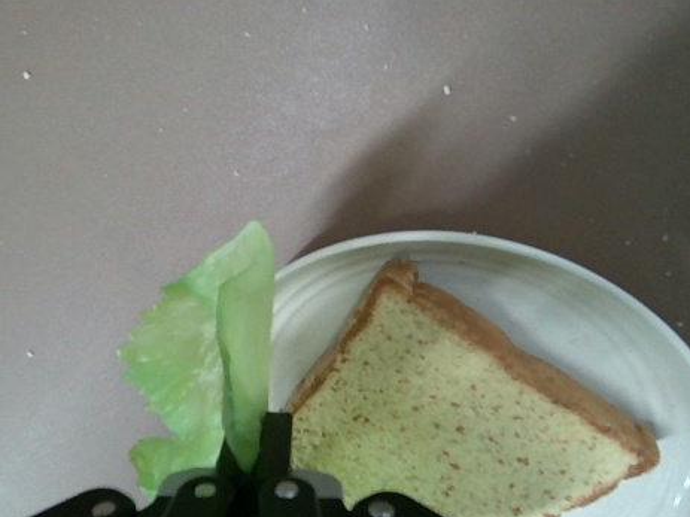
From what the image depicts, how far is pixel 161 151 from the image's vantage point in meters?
0.230

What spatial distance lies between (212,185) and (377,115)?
7.4cm

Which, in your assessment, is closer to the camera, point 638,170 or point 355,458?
point 638,170

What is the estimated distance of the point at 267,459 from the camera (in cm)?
13.3

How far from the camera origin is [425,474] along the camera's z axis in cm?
21.2

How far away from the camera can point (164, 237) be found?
0.808 feet

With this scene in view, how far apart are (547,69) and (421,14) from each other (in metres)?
0.044

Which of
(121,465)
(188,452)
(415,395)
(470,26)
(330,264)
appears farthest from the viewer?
(121,465)

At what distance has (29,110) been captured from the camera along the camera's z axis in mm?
238

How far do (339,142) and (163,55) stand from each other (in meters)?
0.076

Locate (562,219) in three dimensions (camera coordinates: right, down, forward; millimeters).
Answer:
(74, -13, 203)

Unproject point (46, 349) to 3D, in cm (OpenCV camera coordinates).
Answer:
(-15.6, 4.8, 29.2)

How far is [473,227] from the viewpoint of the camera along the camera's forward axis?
21.2cm

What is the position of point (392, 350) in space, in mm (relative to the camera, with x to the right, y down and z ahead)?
(16, 32, 206)

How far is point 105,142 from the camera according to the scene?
234 mm

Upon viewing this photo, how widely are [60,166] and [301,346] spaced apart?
0.133 metres

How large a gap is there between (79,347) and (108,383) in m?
0.023

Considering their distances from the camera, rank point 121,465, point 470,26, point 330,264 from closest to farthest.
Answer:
point 470,26, point 330,264, point 121,465

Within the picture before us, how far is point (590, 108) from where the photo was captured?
187mm

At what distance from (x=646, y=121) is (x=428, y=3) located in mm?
78

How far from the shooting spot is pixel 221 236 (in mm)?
239

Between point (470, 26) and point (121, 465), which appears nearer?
point (470, 26)

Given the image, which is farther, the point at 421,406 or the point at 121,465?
the point at 121,465
